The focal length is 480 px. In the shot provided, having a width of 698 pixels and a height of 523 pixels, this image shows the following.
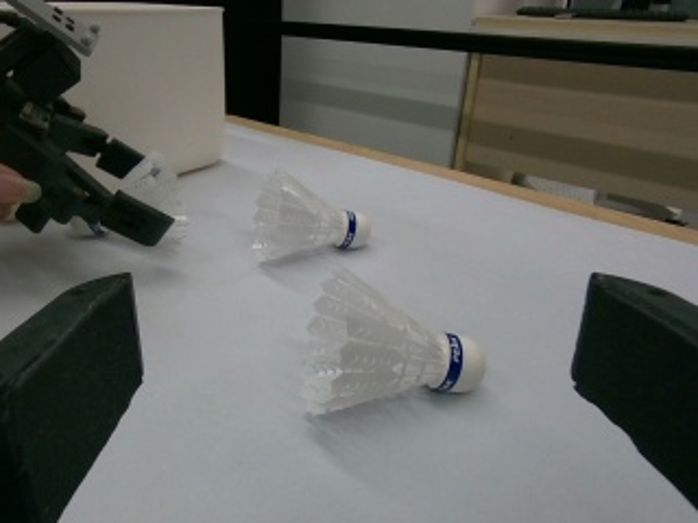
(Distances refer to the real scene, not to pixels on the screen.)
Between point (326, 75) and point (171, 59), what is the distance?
140.8cm

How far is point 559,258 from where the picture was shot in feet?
1.132

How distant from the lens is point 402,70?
154.9 centimetres

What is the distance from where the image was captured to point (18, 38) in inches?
9.26

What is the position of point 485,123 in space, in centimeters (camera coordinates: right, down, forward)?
(41.6, -42.7, 149.3)

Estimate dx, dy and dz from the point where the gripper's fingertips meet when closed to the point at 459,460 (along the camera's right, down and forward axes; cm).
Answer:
(4.2, 7.1, 7.4)

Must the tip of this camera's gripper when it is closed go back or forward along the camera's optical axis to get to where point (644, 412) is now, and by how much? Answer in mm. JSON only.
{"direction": "back", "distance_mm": 31}

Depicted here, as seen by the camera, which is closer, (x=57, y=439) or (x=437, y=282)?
(x=57, y=439)

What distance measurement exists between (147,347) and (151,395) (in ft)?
0.116

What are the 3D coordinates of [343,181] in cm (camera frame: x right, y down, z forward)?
(-0.6, -7.8, 46.4)

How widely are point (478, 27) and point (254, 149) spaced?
1.089 m

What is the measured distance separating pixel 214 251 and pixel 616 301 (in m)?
0.277

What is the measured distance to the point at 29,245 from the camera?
31.7 cm

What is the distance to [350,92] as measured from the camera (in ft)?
5.517

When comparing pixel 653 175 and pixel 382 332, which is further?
pixel 653 175

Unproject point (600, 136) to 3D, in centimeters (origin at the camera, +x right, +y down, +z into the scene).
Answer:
(67.9, -34.0, 133.3)

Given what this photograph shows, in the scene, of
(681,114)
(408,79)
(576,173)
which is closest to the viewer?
(681,114)

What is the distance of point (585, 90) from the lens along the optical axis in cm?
131.1

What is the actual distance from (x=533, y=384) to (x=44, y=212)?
29.0 centimetres

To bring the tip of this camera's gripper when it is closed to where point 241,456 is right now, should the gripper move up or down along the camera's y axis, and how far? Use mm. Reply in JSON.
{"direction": "down", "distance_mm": 69}

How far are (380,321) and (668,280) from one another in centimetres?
24.0

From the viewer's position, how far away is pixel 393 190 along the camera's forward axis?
450 millimetres

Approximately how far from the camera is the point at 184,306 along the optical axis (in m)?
0.266

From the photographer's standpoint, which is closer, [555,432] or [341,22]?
[555,432]

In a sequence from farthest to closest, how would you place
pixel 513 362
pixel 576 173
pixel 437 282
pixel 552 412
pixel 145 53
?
pixel 576 173 → pixel 145 53 → pixel 437 282 → pixel 513 362 → pixel 552 412

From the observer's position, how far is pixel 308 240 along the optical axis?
31.3 centimetres

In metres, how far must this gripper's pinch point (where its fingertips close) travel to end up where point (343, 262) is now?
0.209
